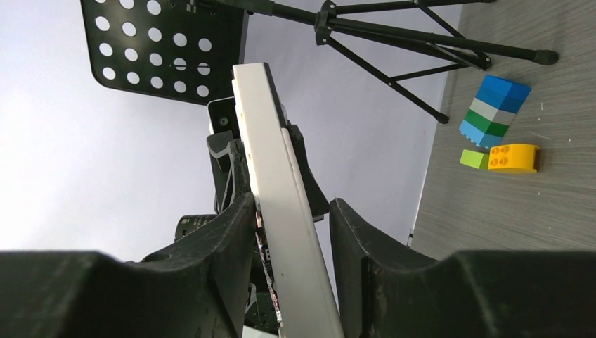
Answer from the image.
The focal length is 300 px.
The axial distance from the jaws to the yellow block is 181 mm.
The lateral correction needed for the yellow block is to the right.
